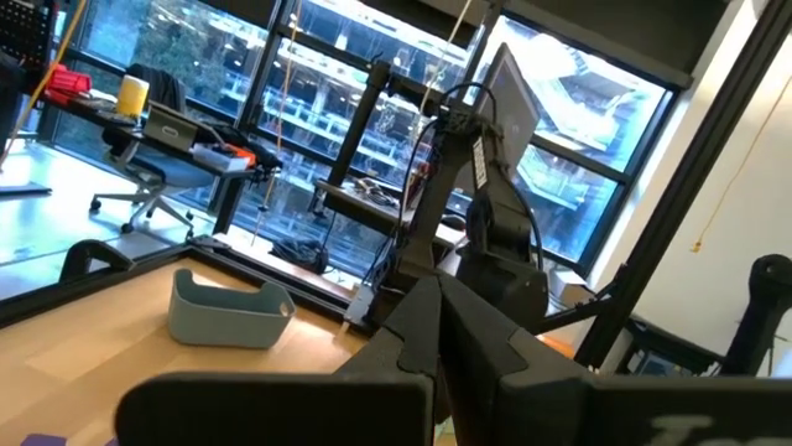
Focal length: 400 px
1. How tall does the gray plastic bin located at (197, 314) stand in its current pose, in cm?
5.5 centimetres.
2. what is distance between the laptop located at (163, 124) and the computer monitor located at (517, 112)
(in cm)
160.0 centimetres.
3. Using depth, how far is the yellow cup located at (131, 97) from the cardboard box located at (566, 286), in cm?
310.0 centimetres.
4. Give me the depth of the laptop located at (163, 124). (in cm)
185.4 centimetres.
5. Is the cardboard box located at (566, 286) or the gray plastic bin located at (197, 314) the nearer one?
The gray plastic bin.
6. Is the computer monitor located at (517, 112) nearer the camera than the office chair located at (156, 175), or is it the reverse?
The computer monitor.
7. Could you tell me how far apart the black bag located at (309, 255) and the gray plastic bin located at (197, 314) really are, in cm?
263.0 centimetres.
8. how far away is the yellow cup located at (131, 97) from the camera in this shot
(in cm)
202.7 centimetres.
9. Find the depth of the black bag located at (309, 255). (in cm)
306.7 centimetres.
